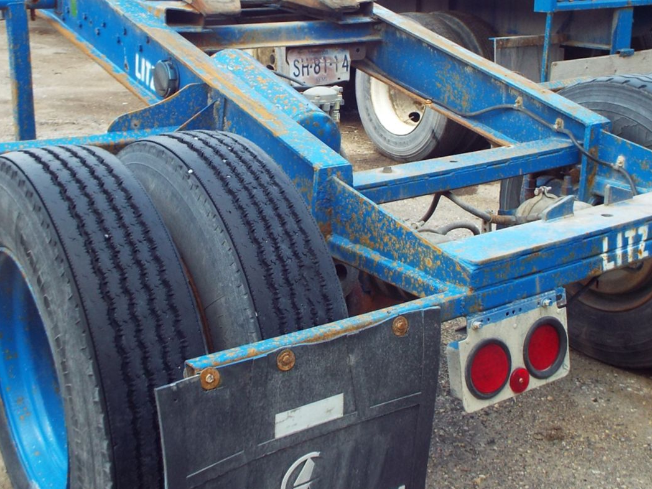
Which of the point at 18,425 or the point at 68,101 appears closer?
the point at 18,425

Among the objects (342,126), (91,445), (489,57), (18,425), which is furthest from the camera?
(342,126)

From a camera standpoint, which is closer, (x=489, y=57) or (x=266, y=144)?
(x=266, y=144)

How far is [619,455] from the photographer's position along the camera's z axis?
3067 millimetres

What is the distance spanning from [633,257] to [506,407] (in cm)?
109

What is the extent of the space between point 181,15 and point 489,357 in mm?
2306

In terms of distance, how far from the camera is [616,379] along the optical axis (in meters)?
3.58

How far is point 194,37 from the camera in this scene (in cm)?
389

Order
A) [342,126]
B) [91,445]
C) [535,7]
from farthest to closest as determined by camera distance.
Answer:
[342,126] → [535,7] → [91,445]

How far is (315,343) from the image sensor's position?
1.83m

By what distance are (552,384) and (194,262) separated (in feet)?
6.24

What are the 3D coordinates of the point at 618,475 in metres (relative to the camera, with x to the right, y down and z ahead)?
(0.94, 0.74, 2.95)

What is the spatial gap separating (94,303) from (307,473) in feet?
1.92

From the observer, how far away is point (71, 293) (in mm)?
2016

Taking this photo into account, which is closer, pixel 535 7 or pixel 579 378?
pixel 579 378

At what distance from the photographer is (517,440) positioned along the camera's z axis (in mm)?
3174

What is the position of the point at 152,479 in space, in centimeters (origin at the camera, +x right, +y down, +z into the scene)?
(-38, 52, 203)

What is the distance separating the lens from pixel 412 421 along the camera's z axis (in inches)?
80.6

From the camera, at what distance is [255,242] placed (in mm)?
2213

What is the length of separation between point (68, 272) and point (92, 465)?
0.43 m

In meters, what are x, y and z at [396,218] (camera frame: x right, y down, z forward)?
(0.19, -0.07, 2.46)

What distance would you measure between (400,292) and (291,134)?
2.12 feet

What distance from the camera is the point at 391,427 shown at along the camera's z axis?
2015 millimetres
